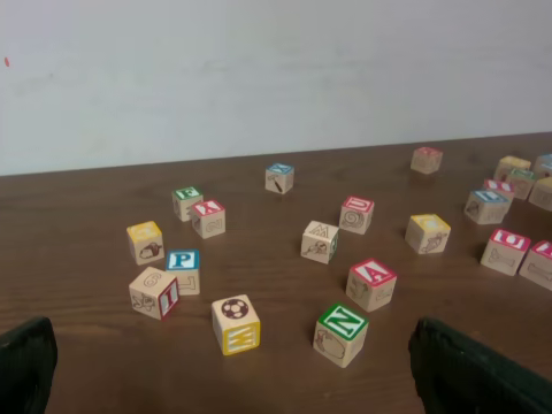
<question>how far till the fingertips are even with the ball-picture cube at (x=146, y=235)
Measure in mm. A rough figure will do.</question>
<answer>259 millimeters.</answer>
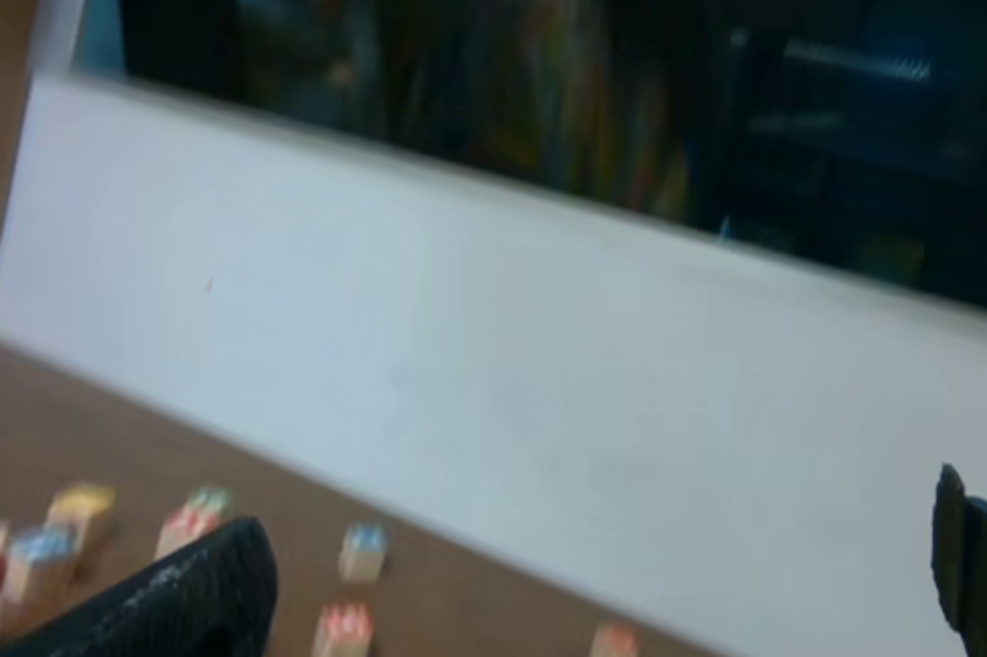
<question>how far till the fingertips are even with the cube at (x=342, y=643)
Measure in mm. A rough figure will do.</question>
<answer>244 millimeters.</answer>
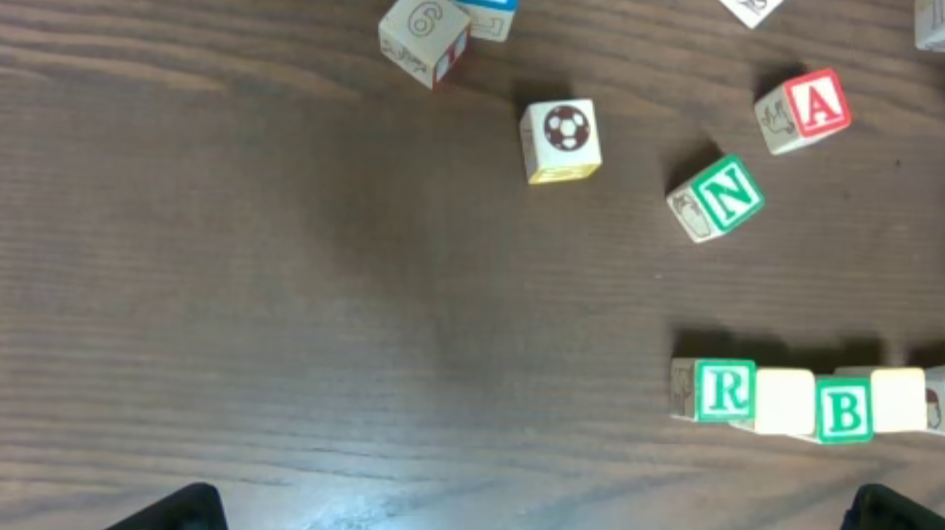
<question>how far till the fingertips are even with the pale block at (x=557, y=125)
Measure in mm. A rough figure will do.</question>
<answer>227 millimeters.</answer>
